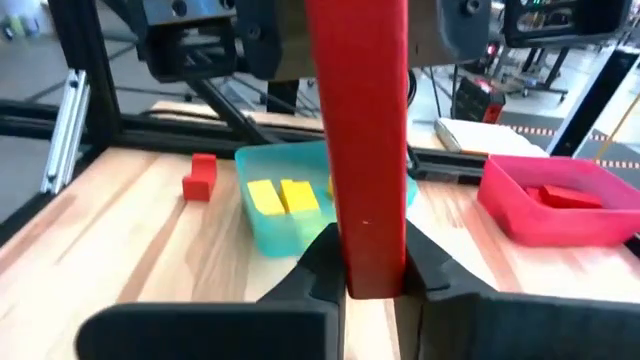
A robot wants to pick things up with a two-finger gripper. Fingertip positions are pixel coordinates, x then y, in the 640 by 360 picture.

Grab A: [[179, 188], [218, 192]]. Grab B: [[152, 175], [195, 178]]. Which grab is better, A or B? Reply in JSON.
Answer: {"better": "A", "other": "finger_hits_object"}

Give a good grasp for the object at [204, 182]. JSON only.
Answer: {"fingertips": [[179, 182], [223, 187]]}

